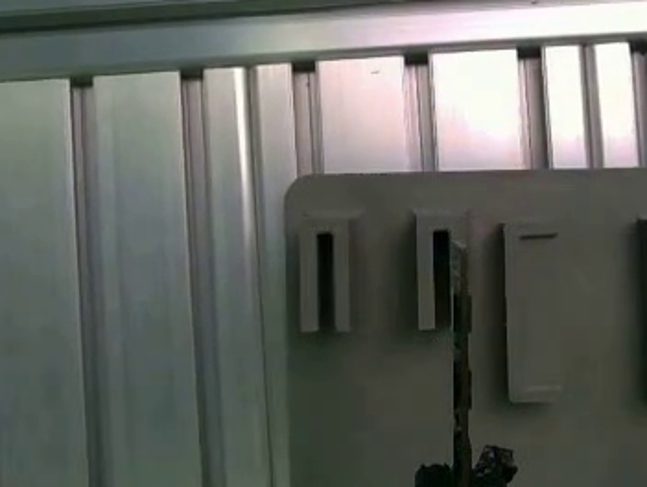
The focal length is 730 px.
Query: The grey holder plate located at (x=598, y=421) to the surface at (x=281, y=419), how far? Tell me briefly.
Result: It's about 4.2 inches.
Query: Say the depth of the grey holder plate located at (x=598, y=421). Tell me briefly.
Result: It's 9.5 inches away.
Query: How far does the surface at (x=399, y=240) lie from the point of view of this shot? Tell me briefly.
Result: Looks like 9.7 inches.
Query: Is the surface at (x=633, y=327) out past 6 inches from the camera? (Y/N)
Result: Y
